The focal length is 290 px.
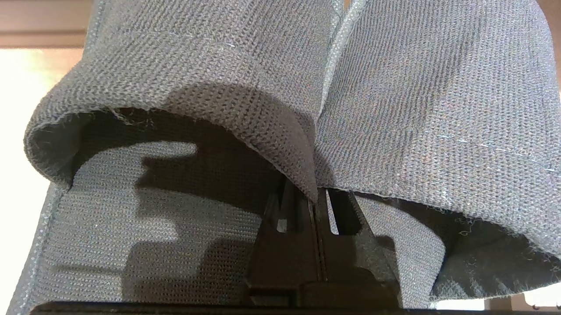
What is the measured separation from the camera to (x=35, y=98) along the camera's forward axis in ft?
2.318

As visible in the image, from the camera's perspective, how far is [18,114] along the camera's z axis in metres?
0.704

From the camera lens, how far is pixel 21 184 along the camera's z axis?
27.12 inches

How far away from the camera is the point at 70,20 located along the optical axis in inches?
25.07

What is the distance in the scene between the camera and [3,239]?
2.226 feet

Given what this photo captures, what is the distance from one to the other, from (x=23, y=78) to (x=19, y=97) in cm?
4.8

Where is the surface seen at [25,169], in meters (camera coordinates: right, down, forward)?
(-0.629, 0.025, 0.691)

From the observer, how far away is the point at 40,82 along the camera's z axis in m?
0.710

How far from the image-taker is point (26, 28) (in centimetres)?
64.1

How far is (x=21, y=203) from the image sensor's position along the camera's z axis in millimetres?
685

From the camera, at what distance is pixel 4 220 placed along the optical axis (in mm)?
682

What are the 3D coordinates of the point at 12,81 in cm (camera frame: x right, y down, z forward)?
(-68.0, -19.6, 71.2)

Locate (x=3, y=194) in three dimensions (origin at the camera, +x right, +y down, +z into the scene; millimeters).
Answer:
(-679, 87, 688)
